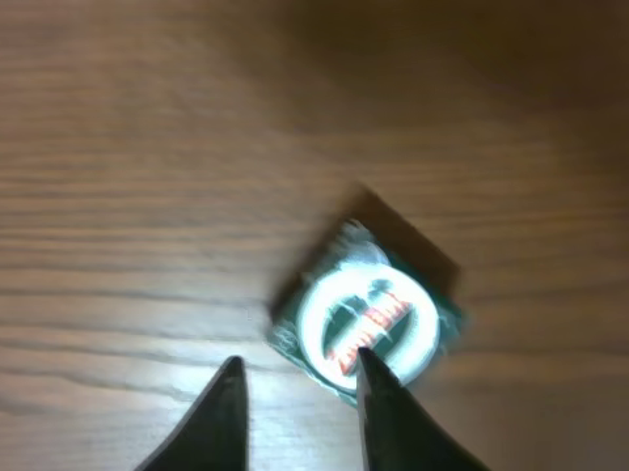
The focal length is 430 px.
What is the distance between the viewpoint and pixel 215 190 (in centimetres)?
18.9

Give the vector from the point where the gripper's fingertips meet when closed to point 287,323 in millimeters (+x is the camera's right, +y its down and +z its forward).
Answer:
(-6, 5, 96)

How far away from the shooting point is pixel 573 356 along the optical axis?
0.718 ft

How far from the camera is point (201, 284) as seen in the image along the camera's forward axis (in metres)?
0.197

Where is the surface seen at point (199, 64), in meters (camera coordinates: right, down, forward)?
(-0.049, -0.073, 0.178)

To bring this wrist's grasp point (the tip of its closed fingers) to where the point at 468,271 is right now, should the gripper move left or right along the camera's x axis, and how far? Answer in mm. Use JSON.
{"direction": "right", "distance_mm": 78}

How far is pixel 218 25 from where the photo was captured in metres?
0.176

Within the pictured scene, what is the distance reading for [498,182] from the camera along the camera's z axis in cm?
19.9

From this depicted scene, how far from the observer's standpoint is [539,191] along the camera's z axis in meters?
0.201

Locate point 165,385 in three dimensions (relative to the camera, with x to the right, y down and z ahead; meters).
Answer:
(-0.073, 0.074, 0.205)

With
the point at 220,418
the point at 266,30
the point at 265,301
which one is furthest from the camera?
the point at 265,301

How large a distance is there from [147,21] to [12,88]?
65 millimetres

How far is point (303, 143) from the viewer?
0.188 metres

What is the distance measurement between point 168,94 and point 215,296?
0.093m

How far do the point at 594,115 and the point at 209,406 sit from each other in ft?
0.682

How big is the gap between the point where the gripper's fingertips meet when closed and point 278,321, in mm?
106

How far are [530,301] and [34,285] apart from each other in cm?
23.6

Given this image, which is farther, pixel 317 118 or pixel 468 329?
pixel 468 329

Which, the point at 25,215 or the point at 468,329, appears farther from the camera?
the point at 468,329

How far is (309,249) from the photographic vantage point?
0.198 metres

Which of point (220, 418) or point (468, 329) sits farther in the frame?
point (468, 329)

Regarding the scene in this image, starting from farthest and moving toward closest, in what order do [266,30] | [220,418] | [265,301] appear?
[265,301] → [266,30] → [220,418]

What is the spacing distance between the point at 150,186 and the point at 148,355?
0.268ft

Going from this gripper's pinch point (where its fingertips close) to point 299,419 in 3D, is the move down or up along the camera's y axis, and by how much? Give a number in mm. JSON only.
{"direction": "down", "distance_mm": 58}

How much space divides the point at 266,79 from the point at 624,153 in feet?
0.544

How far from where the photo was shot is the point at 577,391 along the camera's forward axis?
0.223 meters

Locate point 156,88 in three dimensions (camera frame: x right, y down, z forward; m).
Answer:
(-0.068, -0.064, 0.179)
